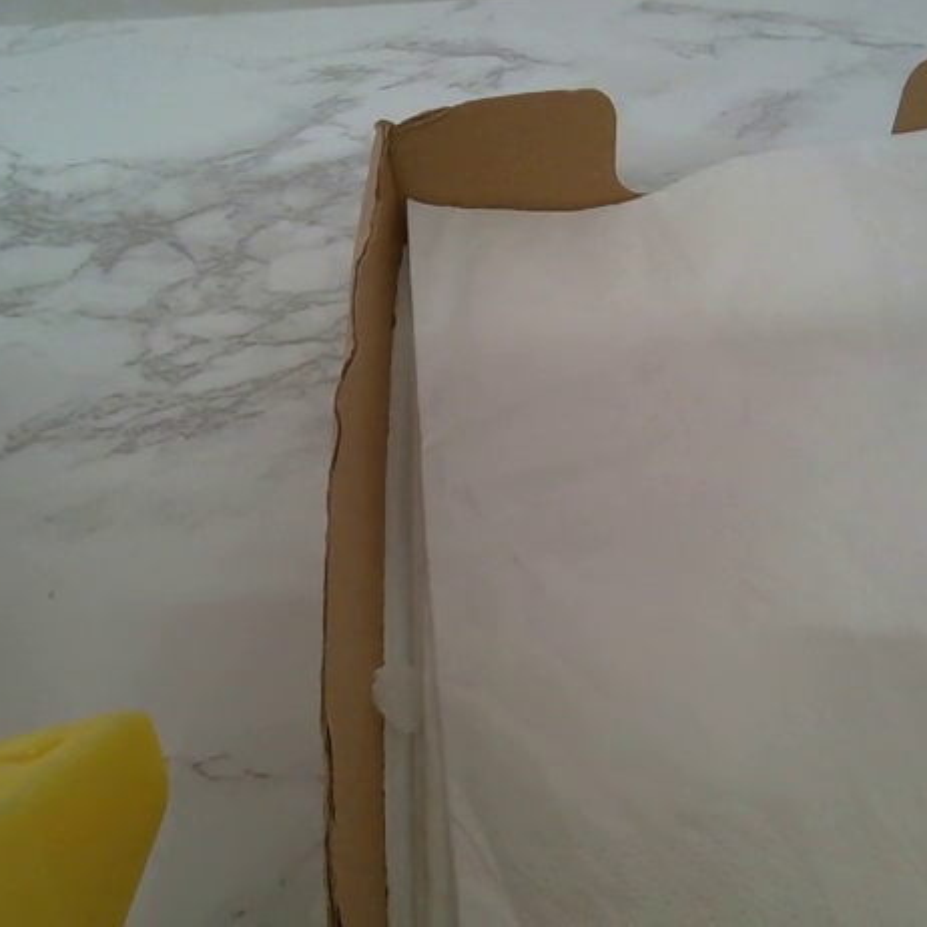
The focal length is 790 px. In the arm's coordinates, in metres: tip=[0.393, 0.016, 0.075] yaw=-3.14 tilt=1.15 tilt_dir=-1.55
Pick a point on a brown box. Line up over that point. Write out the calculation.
Brown box: at (534, 153)
Spot straight below the gripper: (557, 841)
Offset right in the image ≈ -0.006 m
Offset up in the image ≈ 0.164 m
Image right, in the arm's axes = (cos(yaw), sin(yaw)) = (cos(-3.14), sin(-3.14)) = (-1.000, -0.002)
Image up, in the arm's axes = (-sin(yaw), cos(yaw)) = (0.002, -1.000)
Move = offset right * image right + offset up * image up = -0.006 * (-1.000, -0.002) + 0.164 * (0.002, -1.000) = (0.006, -0.164) m
Target = tip + move = (0.393, 0.016) + (0.006, -0.164) = (0.399, -0.148) m
Distance to move = sqrt(0.006^2 + (-0.164)^2) = 0.164 m
Lined up before the move (within 0.02 m)? 0.164 >= 0.02, so no
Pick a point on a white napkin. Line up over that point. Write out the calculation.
White napkin: at (807, 436)
Spot straight below the gripper: (557, 841)
Offset right in the image ≈ 0.051 m
Offset up in the image ≈ 0.077 m
Image right, in the arm's axes = (cos(yaw), sin(yaw)) = (cos(-3.14), sin(-3.14)) = (-1.000, -0.002)
Image up, in the arm's axes = (-sin(yaw), cos(yaw)) = (0.002, -1.000)
Move = offset right * image right + offset up * image up = 0.051 * (-1.000, -0.002) + 0.077 * (0.002, -1.000) = (-0.051, -0.077) m
Target = tip + move = (0.393, 0.016) + (-0.051, -0.077) = (0.342, -0.061) m
Distance to move = sqrt((-0.051)^2 + (-0.077)^2) = 0.092 m
Lined up before the move (within 0.02 m)? 0.092 >= 0.02, so no
